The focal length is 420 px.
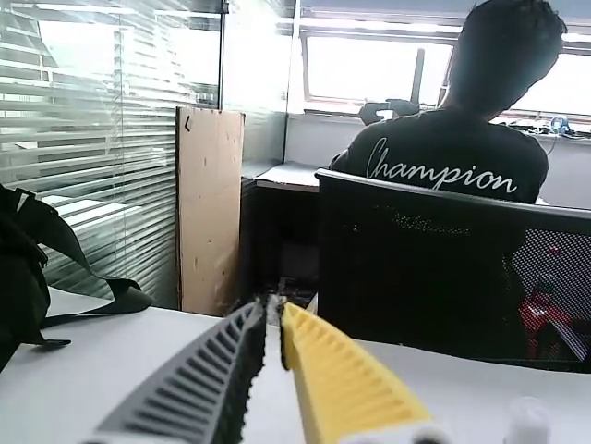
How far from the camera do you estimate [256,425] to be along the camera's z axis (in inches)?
12.46
